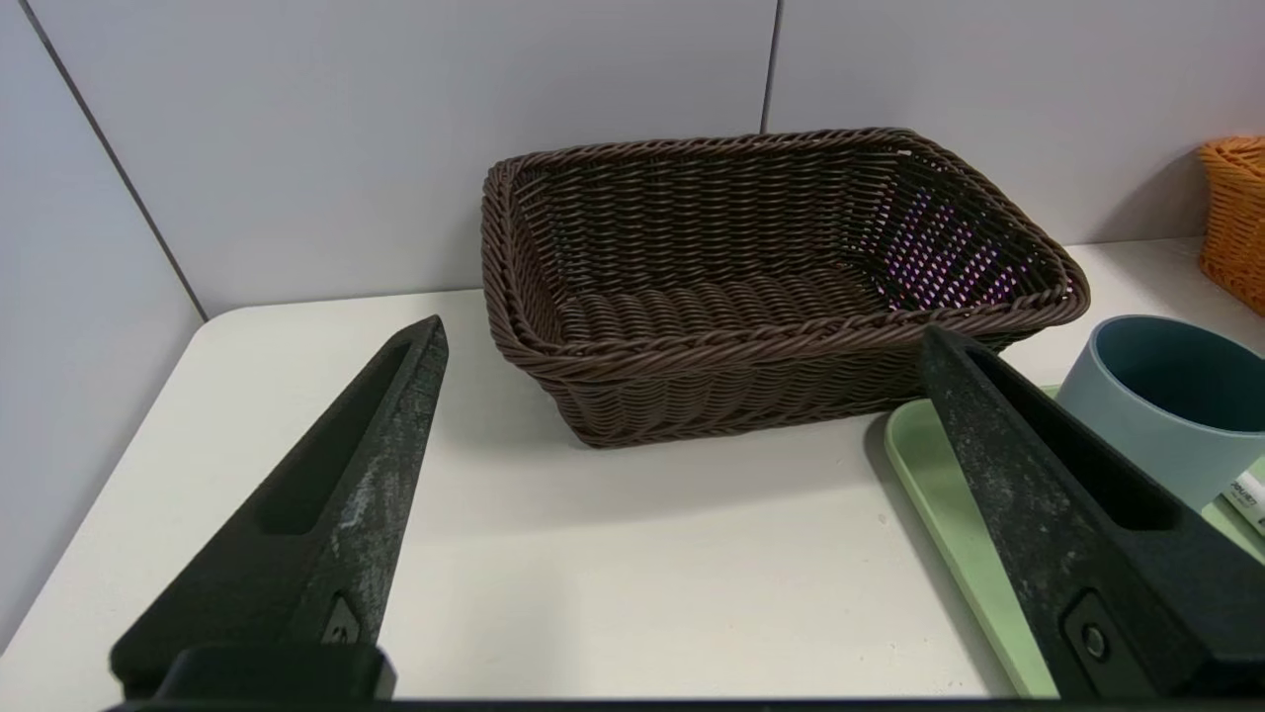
**Question:** In this photo, with respect to the brown basket at <722, 273>, does the blue-grey cup appear left or right?
**Answer:** Right.

**Question:** Seen from the camera, does the blue-grey cup appear farther or closer than the brown basket at <722, 273>?
**Answer:** Closer.

**Question:** If the brown basket at <722, 273> were slid to the blue-grey cup, which way would it move in the image, down or up?
**Answer:** Down.

